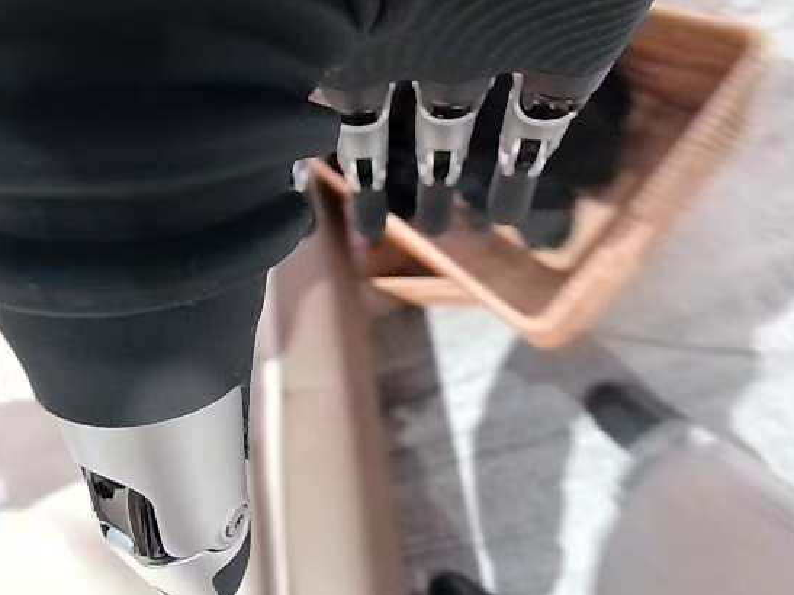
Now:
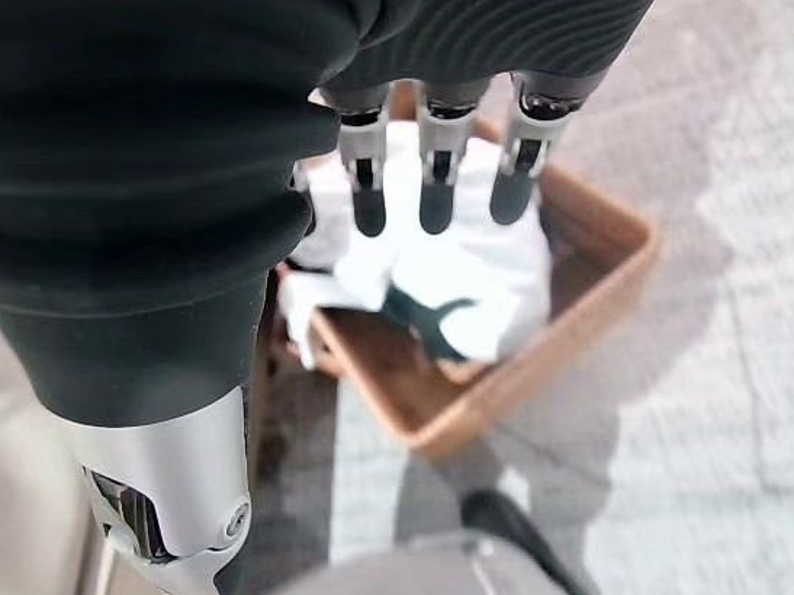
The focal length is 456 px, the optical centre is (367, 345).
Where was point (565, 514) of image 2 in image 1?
[701, 385]
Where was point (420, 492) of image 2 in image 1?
[537, 398]
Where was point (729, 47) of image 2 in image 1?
out of view
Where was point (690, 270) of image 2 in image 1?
[785, 101]
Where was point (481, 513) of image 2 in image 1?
[608, 404]
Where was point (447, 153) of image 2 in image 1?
on the gripper
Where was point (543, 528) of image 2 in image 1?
[679, 404]
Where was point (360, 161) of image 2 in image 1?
on the gripper
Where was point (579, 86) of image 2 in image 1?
on the gripper
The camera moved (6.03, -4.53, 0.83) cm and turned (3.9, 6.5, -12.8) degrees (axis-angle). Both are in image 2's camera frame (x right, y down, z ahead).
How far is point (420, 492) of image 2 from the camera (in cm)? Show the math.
In image 1: (537, 398)
Lens distortion: small
Without the rotation = (537, 398) rotated by (-3.9, -6.5, 12.8) degrees = (464, 457)
Disparity in x = 464 - 420 = 44 px
Pixels from centre = 464 - 367 = 97 px
Depth = (focal length × move right - pixels from centre × move ahead) / disparity = (456 × 6.03 - 97 × 0.83) / 44 = (2749.68 - 80.51) / 44 = 2669.17 / 44 = 60.7 cm
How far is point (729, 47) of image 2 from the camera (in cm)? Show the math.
In image 1: out of view, so can't triangulate
Estimated depth ≈ 73.3 cm
